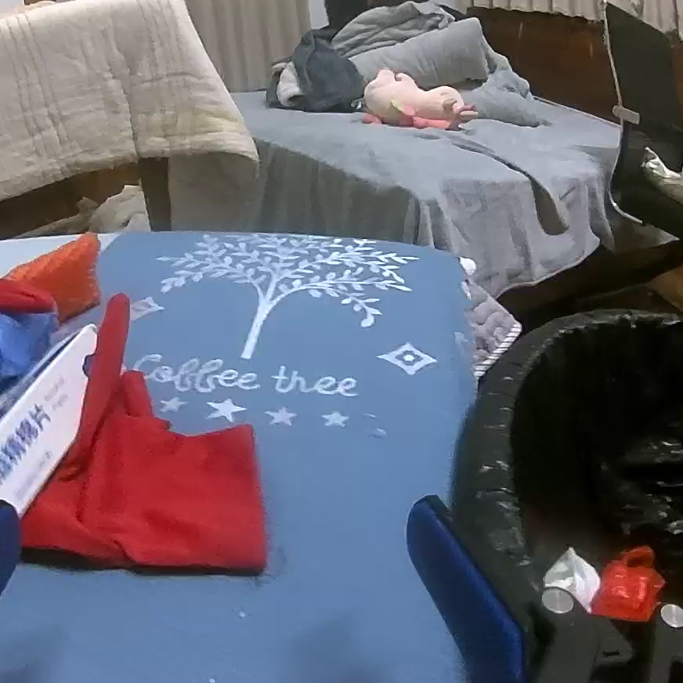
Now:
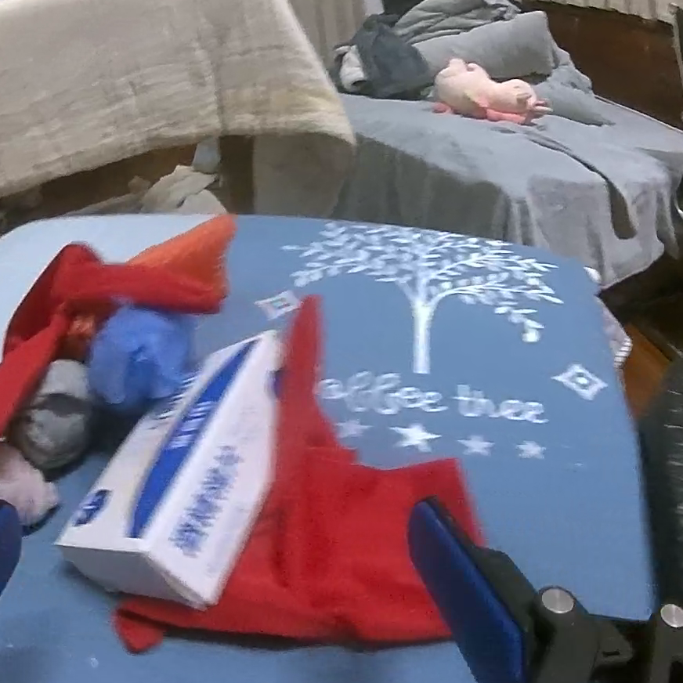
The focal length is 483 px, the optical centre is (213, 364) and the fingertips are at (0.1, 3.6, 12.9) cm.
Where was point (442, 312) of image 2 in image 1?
[285, 305]
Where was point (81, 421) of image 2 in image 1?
out of view
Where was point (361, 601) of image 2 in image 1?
[143, 534]
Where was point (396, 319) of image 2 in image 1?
[240, 314]
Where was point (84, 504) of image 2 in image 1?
out of view
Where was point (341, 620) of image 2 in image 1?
[119, 545]
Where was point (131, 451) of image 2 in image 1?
out of view
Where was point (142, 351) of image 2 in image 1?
out of view
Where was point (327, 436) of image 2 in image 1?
[141, 409]
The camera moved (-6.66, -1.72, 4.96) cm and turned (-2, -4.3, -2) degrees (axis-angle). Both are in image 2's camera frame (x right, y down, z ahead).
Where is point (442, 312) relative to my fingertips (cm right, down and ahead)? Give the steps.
In image 1: (285, 305)
Lens distortion: too large to triangulate
Depth ≈ 27.3 cm
Right of the camera ≈ 14.1 cm
Down from the camera ≈ -3.2 cm
Offset = (right, down, depth) - fingertips = (14.1, -3.2, 27.3) - (0.1, 3.6, 12.9) = (14.0, -6.8, 14.4) cm
If I closed now, would that point be between the fingertips? no
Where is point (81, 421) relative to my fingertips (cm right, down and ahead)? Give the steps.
In image 1: out of view, so can't triangulate
Depth ≈ 20.2 cm
Right of the camera ≈ -5.7 cm
Down from the camera ≈ 2.5 cm
Offset = (right, down, depth) - fingertips = (-5.7, 2.5, 20.2) - (0.1, 3.6, 12.9) = (-5.8, -1.1, 7.3) cm
If I closed now, would that point be between the fingertips? no
